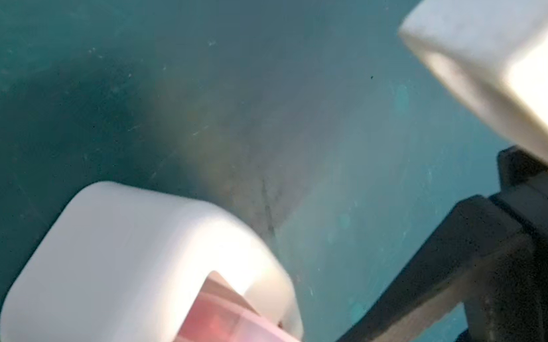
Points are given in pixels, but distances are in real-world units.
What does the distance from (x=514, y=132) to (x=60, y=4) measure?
105 millimetres

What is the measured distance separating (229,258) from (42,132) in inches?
2.26

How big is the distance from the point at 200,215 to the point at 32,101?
0.053m

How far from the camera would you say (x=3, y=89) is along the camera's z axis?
9.9 cm

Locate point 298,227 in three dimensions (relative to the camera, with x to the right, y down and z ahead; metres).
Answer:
(0.008, 0.021, 0.197)

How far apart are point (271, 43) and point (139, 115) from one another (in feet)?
0.227

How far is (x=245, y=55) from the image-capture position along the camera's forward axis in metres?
0.168

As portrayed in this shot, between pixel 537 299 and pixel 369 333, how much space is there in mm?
45

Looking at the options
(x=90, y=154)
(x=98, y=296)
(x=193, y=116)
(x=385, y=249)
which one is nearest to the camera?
(x=98, y=296)

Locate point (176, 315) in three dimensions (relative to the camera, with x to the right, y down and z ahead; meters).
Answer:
(-0.022, 0.029, 0.096)

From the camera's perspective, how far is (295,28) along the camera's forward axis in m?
0.191

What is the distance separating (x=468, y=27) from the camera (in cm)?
9.1

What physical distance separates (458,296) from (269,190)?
6.7 centimetres

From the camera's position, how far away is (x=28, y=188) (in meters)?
0.106

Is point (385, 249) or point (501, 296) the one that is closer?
point (501, 296)

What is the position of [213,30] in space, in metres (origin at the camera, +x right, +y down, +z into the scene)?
(-0.022, -0.047, 0.155)

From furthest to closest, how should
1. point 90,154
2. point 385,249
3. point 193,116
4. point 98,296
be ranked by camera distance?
point 385,249 → point 193,116 → point 90,154 → point 98,296

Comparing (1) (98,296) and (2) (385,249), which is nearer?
(1) (98,296)

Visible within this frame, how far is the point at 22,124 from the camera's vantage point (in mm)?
103

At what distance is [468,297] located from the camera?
0.495 feet

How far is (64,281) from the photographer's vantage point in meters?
0.100

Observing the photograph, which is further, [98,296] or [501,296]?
[501,296]

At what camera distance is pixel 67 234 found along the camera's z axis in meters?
0.108
